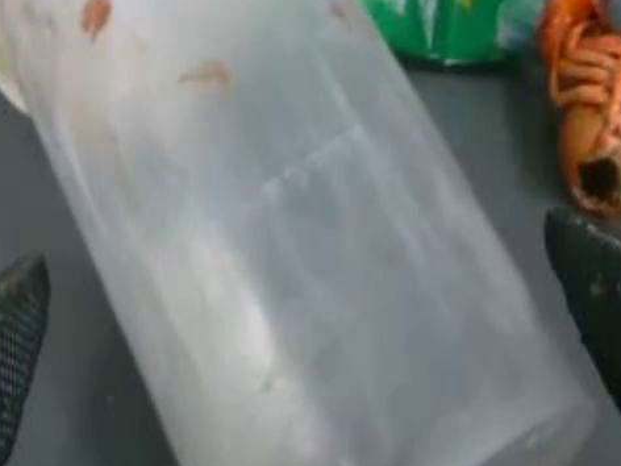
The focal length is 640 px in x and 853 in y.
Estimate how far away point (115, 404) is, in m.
0.141
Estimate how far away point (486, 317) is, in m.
0.087
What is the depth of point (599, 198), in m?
0.193
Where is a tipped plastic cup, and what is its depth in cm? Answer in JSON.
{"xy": [241, 223], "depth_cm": 9.4}
